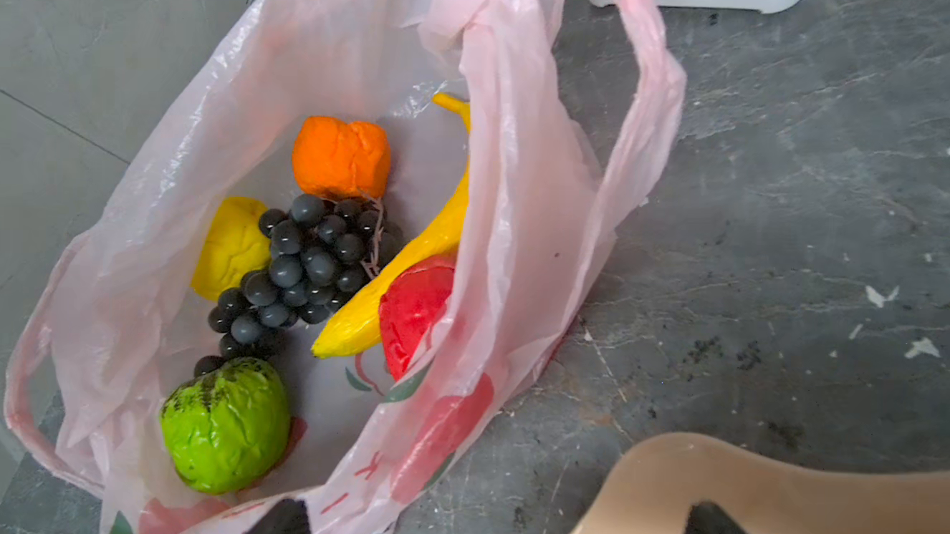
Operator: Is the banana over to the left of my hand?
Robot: yes
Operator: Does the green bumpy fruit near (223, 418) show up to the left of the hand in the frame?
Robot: yes
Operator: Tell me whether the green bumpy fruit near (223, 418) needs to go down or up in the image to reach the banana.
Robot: up
